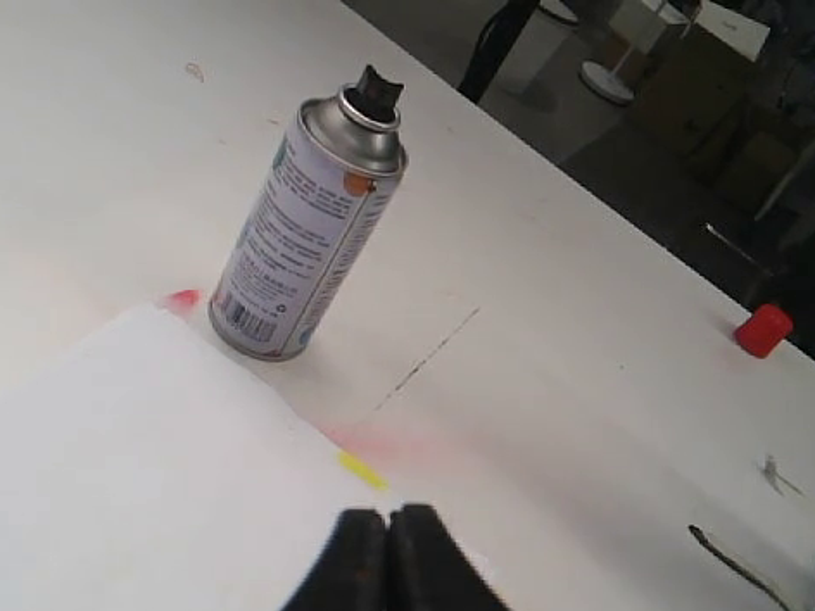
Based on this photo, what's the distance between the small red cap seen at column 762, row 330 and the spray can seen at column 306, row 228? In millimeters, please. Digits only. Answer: 499
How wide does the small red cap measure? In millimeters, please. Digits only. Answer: 46
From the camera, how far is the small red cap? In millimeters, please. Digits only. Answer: 741
